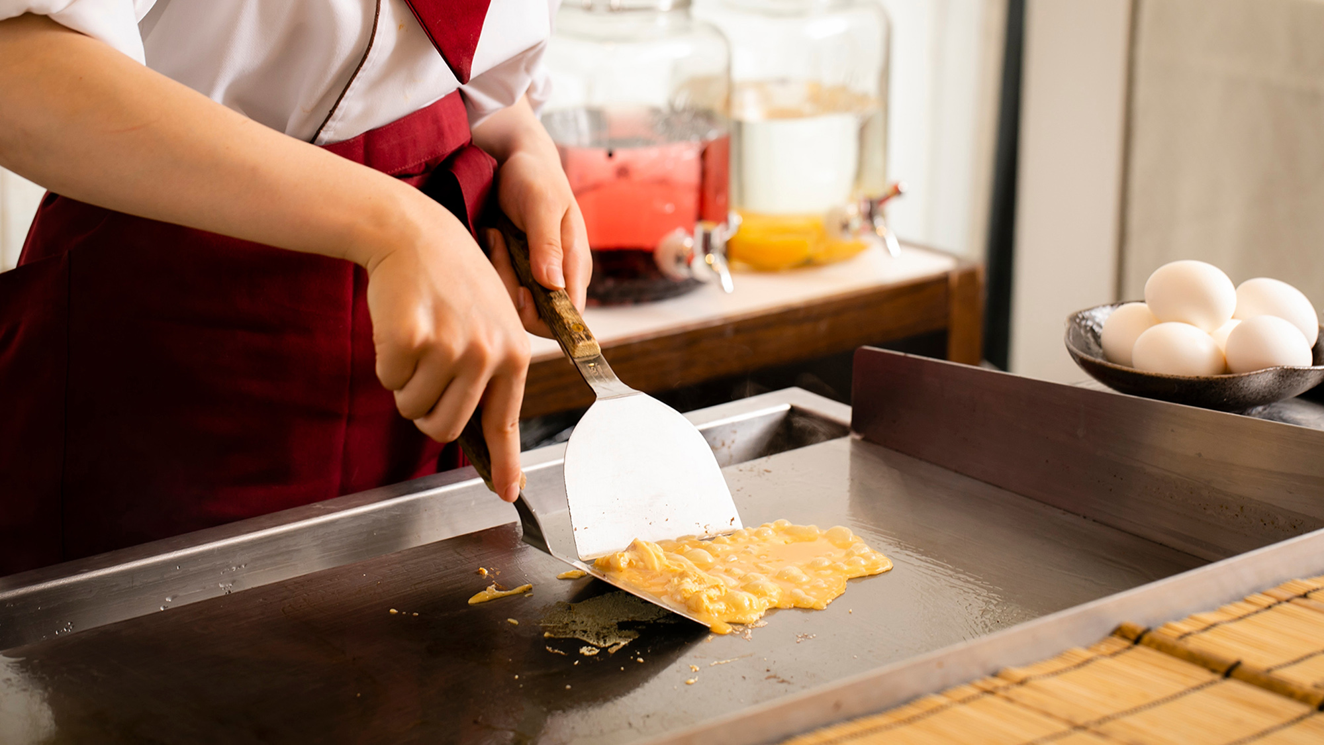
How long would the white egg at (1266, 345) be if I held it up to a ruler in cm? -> 5.2
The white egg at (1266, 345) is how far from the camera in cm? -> 108.8
